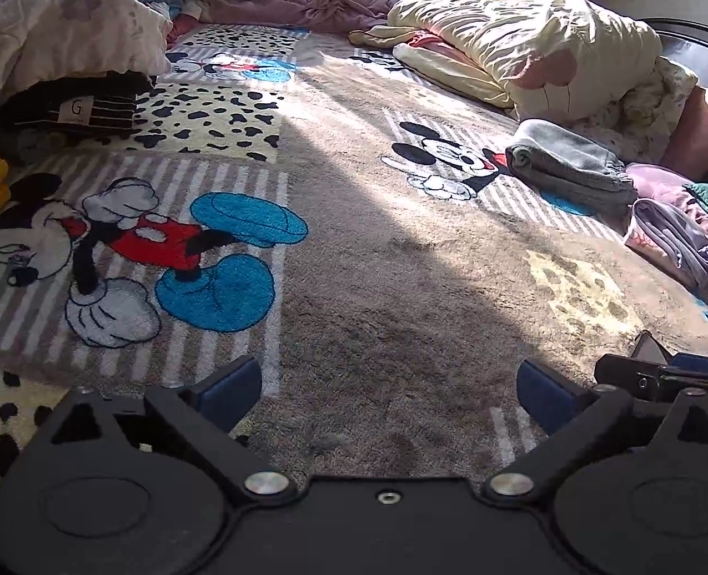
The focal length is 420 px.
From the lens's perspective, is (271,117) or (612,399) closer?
(612,399)

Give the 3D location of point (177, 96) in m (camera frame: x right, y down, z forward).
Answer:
(-0.289, -0.298, 0.569)

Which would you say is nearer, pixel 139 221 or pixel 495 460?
pixel 495 460

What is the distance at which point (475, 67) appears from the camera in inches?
35.51

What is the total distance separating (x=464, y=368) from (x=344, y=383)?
0.317 feet

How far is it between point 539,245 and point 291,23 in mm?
1135

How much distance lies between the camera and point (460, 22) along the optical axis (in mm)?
920

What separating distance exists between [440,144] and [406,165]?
121 millimetres

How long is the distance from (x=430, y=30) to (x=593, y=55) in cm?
47.6

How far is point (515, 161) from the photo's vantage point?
594 millimetres

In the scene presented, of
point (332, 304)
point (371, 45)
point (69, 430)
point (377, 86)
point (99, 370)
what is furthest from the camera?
point (371, 45)

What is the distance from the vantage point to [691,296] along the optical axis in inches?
18.58

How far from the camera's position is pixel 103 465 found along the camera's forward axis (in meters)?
0.061

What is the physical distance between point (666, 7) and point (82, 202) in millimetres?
1822

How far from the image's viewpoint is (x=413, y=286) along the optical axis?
0.367m

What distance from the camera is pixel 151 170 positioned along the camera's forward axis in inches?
16.00

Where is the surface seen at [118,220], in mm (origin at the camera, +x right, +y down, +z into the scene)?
(-222, -60, 339)

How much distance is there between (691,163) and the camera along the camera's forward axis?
0.776 meters

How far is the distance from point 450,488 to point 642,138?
121.0 centimetres

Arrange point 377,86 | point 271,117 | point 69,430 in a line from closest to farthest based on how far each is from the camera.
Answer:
point 69,430 < point 271,117 < point 377,86

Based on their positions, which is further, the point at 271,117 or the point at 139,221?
the point at 271,117

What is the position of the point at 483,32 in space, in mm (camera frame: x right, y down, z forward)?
(318, -648, 869)

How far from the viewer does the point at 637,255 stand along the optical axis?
519mm
